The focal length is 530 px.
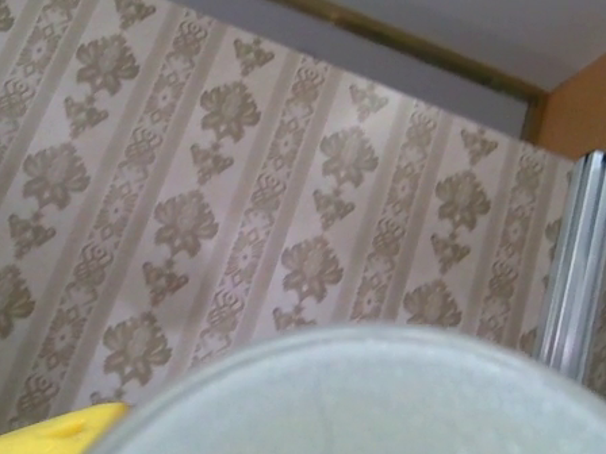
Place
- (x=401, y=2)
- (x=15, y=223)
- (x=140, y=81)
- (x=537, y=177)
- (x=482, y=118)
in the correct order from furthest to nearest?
(x=482, y=118) > (x=401, y=2) > (x=537, y=177) > (x=140, y=81) > (x=15, y=223)

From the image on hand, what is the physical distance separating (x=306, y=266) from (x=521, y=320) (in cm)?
25.2

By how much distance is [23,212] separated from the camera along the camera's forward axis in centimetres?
52.2

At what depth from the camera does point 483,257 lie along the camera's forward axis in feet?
1.975

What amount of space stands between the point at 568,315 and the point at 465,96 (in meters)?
1.845

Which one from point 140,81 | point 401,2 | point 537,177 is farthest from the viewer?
point 401,2

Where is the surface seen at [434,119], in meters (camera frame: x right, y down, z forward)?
(0.154, -0.126, 0.621)

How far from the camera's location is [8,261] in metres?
0.512

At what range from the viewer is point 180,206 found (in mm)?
552

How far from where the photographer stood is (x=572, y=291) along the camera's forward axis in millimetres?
583

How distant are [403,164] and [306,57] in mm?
166

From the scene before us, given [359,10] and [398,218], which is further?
[359,10]

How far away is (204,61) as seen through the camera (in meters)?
0.584

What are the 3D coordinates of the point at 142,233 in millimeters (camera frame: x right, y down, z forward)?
(-165, 6, 540)

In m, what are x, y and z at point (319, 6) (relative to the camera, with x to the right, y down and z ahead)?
(0.068, -0.892, 2.125)

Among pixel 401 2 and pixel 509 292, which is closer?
pixel 509 292

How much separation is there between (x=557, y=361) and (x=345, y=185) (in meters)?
0.295

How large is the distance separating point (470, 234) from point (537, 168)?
12.4 cm

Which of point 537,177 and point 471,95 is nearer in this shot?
point 537,177

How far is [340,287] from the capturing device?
56.7 centimetres

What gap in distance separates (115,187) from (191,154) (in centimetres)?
8.6

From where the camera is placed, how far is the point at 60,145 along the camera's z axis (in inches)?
21.27

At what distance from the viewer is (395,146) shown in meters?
0.607
